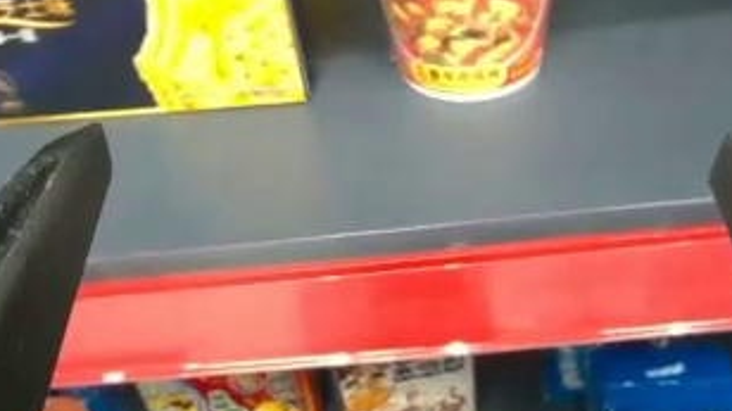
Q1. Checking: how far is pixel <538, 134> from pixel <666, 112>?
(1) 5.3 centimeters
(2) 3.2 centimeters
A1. (1) 5.3 centimeters

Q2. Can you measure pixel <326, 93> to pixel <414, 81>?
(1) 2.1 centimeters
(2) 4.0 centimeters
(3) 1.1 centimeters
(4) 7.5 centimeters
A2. (2) 4.0 centimeters

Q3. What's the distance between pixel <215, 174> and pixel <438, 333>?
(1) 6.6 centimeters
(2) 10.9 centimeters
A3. (2) 10.9 centimeters

